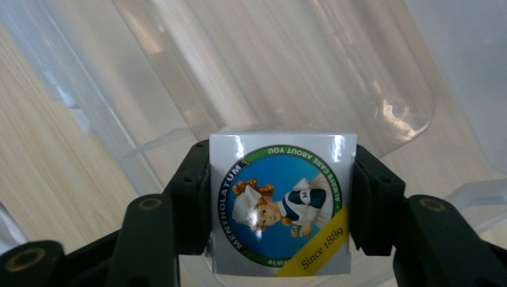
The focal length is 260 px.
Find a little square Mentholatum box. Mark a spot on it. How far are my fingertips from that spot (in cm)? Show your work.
Where the fingertips would meet: pixel (273, 158), depth ≈ 11.2 cm
Little square Mentholatum box: pixel (282, 169), depth ≈ 8.1 cm
Ahead = object depth - fingertip depth = 8.1 - 11.2 = -3.1 cm
Right of the fingertips ≈ 0.0 cm
Down from the fingertips ≈ 0.2 cm
Total distance = √(ahead² + right² + down²) = √((-3.1)² + 0.0² + 0.2²) = 3.1 cm
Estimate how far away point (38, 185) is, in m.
0.214
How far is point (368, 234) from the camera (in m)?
0.075
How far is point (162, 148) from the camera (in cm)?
20.8
